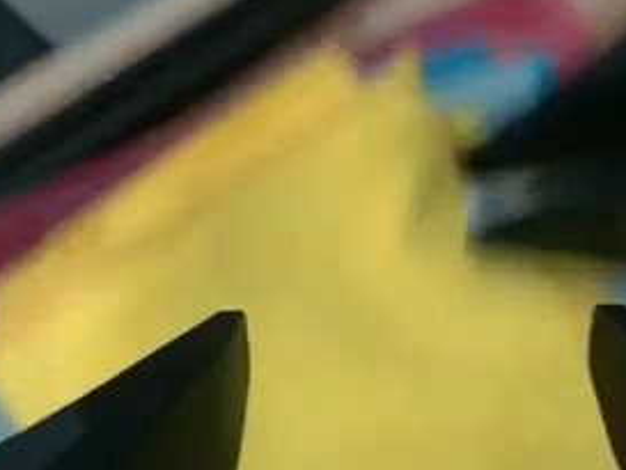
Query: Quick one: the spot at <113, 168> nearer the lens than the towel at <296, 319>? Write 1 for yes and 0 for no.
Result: 0
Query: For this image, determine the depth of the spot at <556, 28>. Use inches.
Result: approx. 9.7 inches
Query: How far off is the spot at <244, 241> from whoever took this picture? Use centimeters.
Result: approx. 19.3 centimeters
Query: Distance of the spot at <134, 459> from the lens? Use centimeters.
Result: approx. 6.5 centimeters
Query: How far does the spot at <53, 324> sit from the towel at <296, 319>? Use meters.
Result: approx. 0.058 meters
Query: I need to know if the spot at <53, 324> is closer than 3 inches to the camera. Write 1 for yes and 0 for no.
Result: 0
